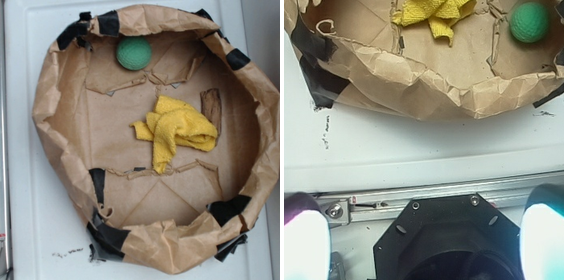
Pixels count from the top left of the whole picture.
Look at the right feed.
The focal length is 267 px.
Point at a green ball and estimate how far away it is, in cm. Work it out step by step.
Pixel: (529, 23)
Opposite edges: (508, 22), (549, 22)
Apparent size = 549 - 508 = 41 px
Physical size ≈ 4.0 cm
Depth = focal length · physical size / apparent size = 267 · 4.0 / 41 = 26.0 cm
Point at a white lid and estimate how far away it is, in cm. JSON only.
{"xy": [412, 151], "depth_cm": 28.5}
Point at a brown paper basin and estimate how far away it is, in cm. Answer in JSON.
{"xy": [412, 86], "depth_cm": 18.0}
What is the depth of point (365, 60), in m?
0.178
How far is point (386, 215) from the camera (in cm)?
28.3
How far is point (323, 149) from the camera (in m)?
0.288
